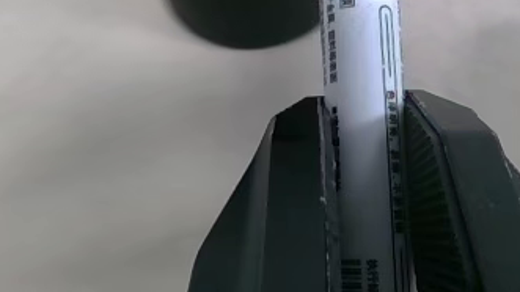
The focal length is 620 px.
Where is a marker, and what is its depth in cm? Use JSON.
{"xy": [358, 107], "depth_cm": 9.3}
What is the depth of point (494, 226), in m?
0.064
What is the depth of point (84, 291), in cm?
14.0
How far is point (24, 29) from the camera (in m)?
0.190
